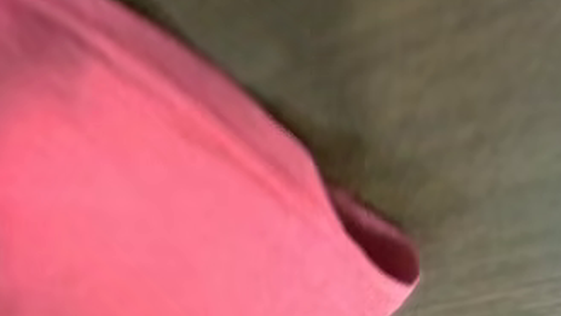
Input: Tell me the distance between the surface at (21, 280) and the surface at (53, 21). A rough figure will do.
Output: 9 cm.
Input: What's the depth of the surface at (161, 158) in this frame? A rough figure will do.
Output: 16 cm.
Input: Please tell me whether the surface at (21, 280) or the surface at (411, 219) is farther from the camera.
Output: The surface at (21, 280).
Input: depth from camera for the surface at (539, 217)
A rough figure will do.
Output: 13 cm.
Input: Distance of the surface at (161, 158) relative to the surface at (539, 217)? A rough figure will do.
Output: 10 cm.
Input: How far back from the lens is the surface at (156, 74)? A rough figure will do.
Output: 15 cm.
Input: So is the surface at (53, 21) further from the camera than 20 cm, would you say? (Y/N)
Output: N.
